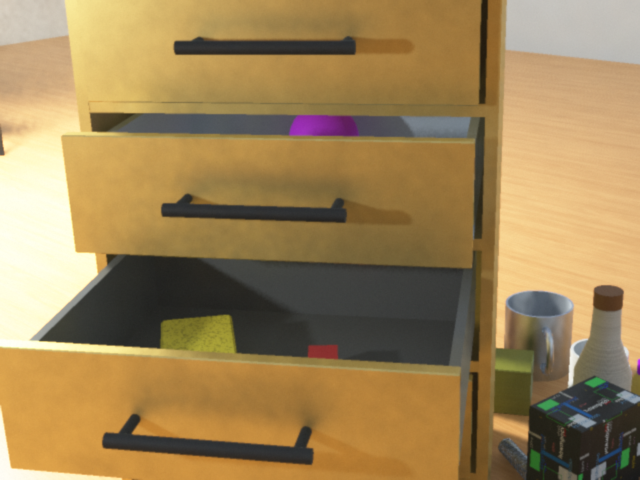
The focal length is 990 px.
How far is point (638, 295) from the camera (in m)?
1.576
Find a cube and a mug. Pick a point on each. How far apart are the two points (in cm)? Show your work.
Cube: at (513, 381), depth ≈ 122.9 cm
Mug: at (541, 330), depth ≈ 129.8 cm
Difference in the image plane ≈ 7.6 cm
Depth difference = 129.8 − 122.9 = 6.9 cm
Distance = √(difference in the image plane² + depth difference²) = √(7.6² + 6.9²) = 10.3 cm
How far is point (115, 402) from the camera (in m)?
0.693
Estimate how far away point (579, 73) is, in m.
3.261
